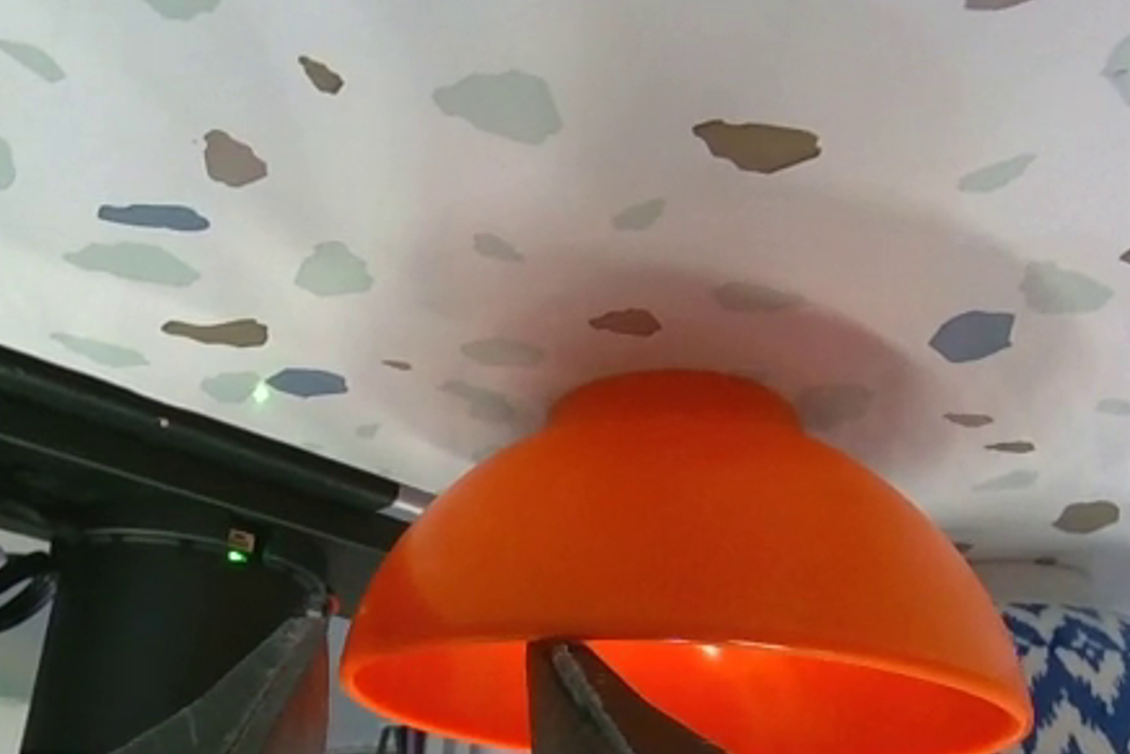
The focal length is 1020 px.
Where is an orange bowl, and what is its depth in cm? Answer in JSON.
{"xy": [765, 592], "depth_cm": 13.3}
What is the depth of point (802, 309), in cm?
15.5
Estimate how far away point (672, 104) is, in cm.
11.7
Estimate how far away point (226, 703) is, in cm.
10.5
